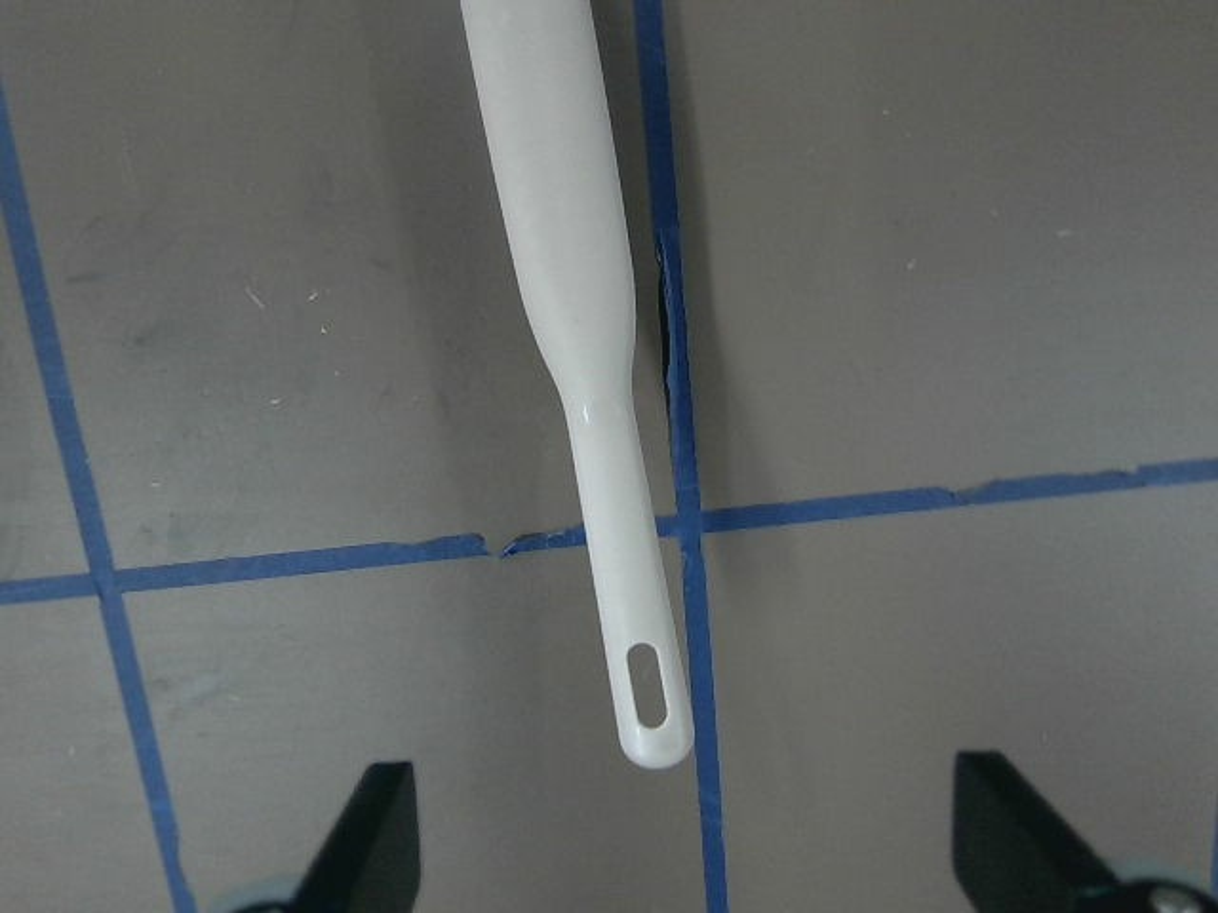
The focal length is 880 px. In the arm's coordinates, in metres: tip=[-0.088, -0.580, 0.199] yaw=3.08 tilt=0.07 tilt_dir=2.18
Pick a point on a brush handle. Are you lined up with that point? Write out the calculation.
Brush handle: at (535, 58)
Going straight down, the gripper lands at: (634, 574)
Error right in the image ≈ -0.026 m
Error up in the image ≈ 0.162 m
Image right, in the arm's axes = (cos(yaw), sin(yaw)) = (cos(3.08), sin(3.08)) = (-0.998, 0.062)
Image up, in the arm's axes = (-sin(yaw), cos(yaw)) = (-0.062, -0.998)
Move = error right · image right + error up · image up = -0.026 · (-0.998, 0.062) + 0.162 · (-0.062, -0.998) = (0.016, -0.163) m
Target = tip + move = (-0.088, -0.580) + (0.016, -0.163) = (-0.072, -0.743) m
Distance to move = √(0.016² + (-0.163)²) = 0.164 m
Lined up (within 0.02 m)? 0.164 ≥ 0.02, so no
